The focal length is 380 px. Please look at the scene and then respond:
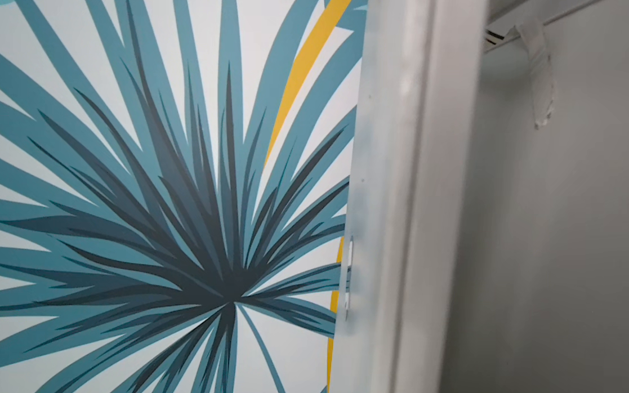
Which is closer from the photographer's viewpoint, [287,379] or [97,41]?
[97,41]

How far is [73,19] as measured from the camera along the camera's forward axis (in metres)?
0.331

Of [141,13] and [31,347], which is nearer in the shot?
[141,13]

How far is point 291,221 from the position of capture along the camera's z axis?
1.137ft

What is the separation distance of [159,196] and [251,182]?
0.079 meters

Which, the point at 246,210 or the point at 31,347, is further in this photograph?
the point at 31,347

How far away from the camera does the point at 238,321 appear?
1.194 feet

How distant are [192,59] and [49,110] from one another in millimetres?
120

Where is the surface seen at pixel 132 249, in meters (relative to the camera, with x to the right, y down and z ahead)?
(-0.156, 0.046, 0.357)

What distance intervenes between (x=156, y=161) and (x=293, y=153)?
11.4cm

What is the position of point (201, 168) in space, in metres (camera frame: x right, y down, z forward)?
(-0.092, -0.021, 0.344)

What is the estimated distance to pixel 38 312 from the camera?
37.0 centimetres

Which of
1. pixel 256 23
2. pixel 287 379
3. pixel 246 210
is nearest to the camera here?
pixel 256 23

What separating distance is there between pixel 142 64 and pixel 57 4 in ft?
0.227

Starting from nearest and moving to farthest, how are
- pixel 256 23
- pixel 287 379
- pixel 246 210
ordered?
pixel 256 23
pixel 246 210
pixel 287 379

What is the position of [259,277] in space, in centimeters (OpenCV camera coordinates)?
(-4.7, 7.2, 35.6)

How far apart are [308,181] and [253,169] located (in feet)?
0.158

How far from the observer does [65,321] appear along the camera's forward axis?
370mm

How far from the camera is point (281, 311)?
360 mm

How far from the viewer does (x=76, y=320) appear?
0.370 meters

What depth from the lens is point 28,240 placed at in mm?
360

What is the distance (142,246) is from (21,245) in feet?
0.319

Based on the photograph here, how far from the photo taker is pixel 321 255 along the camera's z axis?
0.349 metres
